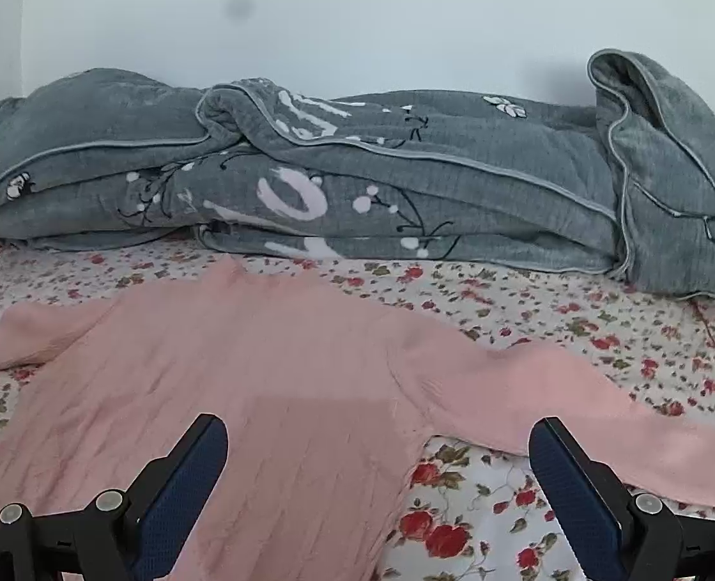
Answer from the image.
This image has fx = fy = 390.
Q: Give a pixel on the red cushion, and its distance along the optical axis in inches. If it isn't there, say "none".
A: none
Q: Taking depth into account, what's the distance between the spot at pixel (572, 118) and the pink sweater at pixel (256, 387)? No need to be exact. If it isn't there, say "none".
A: 29 inches.
